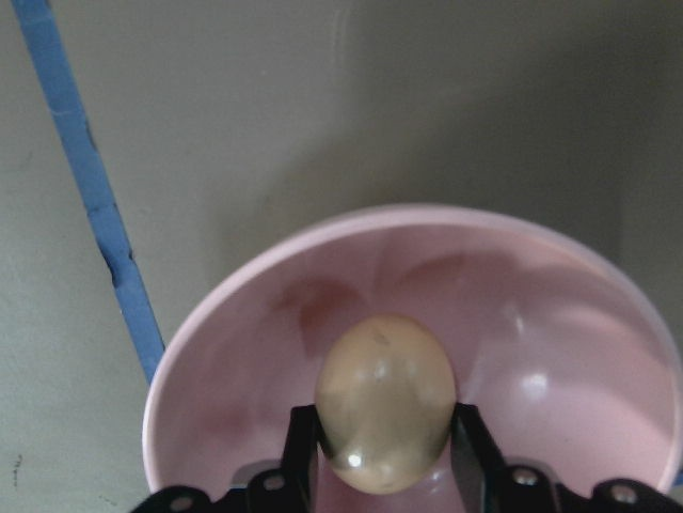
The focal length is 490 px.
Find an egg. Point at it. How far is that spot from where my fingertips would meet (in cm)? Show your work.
Where the fingertips would meet: pixel (382, 435), depth ≈ 16.0 cm
Egg: pixel (385, 387), depth ≈ 13.9 cm
Forward = object depth − fingertip depth = 13.9 − 16.0 = -2.1 cm
Right of the fingertips ≈ -0.1 cm
Down from the fingertips ≈ -2.1 cm
Total distance = √(forward² + right² + down²) = √((-2.1)² + (-0.1)² + (-2.1)²) = 3.0 cm
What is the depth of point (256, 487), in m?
0.112
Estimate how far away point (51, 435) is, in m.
0.185
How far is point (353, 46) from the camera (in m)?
0.138
